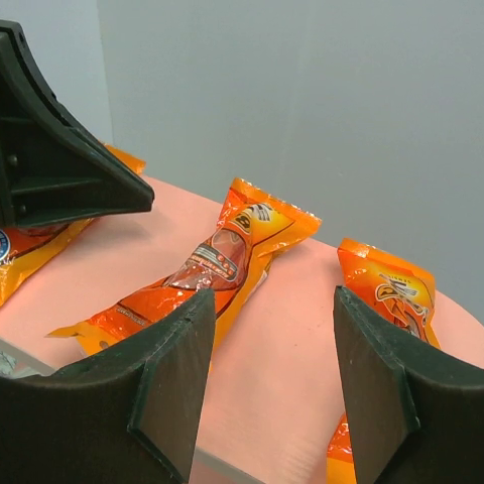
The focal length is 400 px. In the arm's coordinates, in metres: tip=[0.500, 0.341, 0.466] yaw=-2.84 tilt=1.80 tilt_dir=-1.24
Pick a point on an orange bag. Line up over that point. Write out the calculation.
Orange bag: at (396, 287)
Where the gripper would land: (251, 414)
Error right in the picture ~ 0.083 m
Error up in the picture ~ 0.075 m
Picture right, in the arm's axes = (cos(yaw), sin(yaw)) = (cos(-2.84), sin(-2.84)) = (-0.955, -0.297)
Picture up, in the arm's axes = (-sin(yaw), cos(yaw)) = (0.297, -0.955)
Move = error right * picture right + error up * picture up = 0.083 * (-0.955, -0.297) + 0.075 * (0.297, -0.955) = (-0.057, -0.096) m
Goal = tip + move = (0.500, 0.341) + (-0.057, -0.096) = (0.443, 0.245) m
Distance to move = sqrt((-0.057)**2 + (-0.096)**2) = 0.112 m
Lined up already (within 0.02 m)? 0.112 >= 0.02, so no
